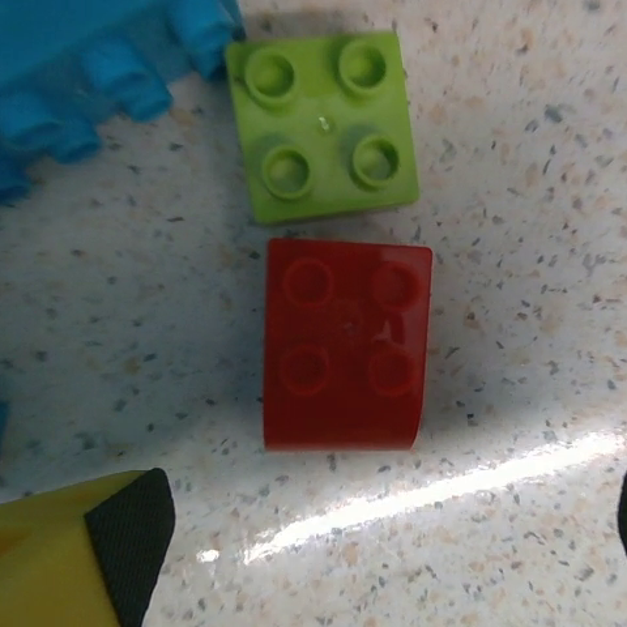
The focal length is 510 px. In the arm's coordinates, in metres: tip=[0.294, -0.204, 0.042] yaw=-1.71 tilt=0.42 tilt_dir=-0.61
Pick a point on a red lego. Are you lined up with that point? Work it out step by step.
Red lego: at (346, 344)
Where the gripper would land: (381, 465)
Gap right in the picture ≈ -0.008 m
Gap up in the picture ≈ 0.028 m
Picture right, in the arm's axes = (cos(yaw), sin(yaw)) = (cos(-1.71), sin(-1.71)) = (-0.139, -0.990)
Picture up, in the arm's axes = (-sin(yaw), cos(yaw)) = (0.990, -0.139)
Move = gap right × picture right + gap up × picture up = -0.008 × (-0.139, -0.990) + 0.028 × (0.990, -0.139) = (0.029, 0.004) m
Target = tip + move = (0.294, -0.204) + (0.029, 0.004) = (0.323, -0.200) m
Length of the move = √(0.029² + 0.004²) = 0.029 m
Lined up (within 0.02 m)? 0.029 ≥ 0.02, so no
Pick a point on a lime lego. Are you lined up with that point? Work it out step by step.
Lime lego: at (327, 124)
Where the gripper would land: (381, 465)
Gap right in the picture ≈ -0.012 m
Gap up in the picture ≈ 0.068 m
Picture right, in the arm's axes = (cos(yaw), sin(yaw)) = (cos(-1.71), sin(-1.71)) = (-0.139, -0.990)
Picture up, in the arm's axes = (-sin(yaw), cos(yaw)) = (0.990, -0.139)
Move = gap right × picture right + gap up × picture up = -0.012 × (-0.139, -0.990) + 0.068 × (0.990, -0.139) = (0.069, 0.002) m
Target = tip + move = (0.294, -0.204) + (0.069, 0.002) = (0.363, -0.202) m
Length of the move = √(0.069² + 0.002²) = 0.069 m
Lined up (within 0.02 m)? 0.069 ≥ 0.02, so no
